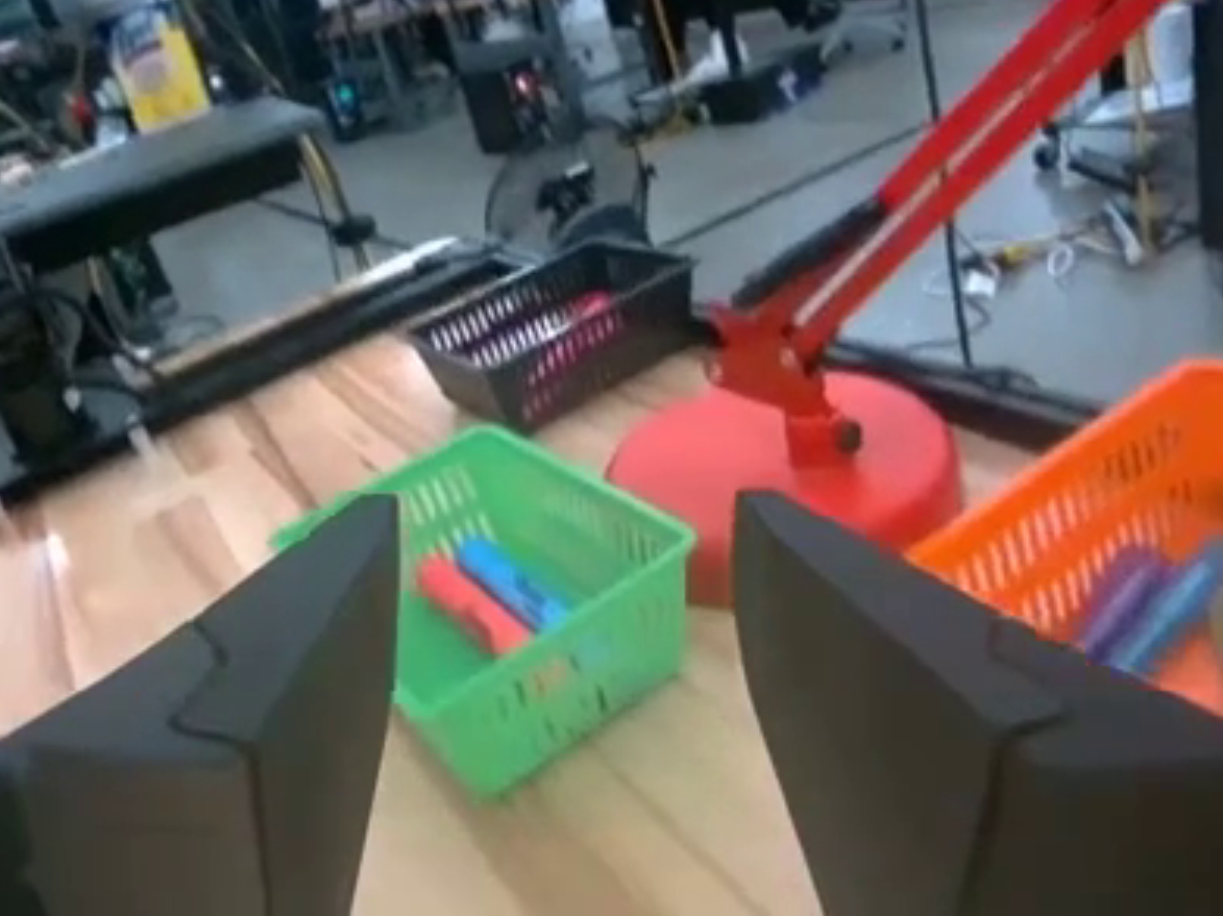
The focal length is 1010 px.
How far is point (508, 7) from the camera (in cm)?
597.5
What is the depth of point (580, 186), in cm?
315.9
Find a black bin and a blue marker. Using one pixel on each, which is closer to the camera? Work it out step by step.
Black bin: at (586, 320), depth ≈ 57.5 cm
Blue marker: at (489, 567), depth ≈ 43.0 cm
Comparison: 43.0 < 57.5
Closer: blue marker
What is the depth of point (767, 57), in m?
5.184
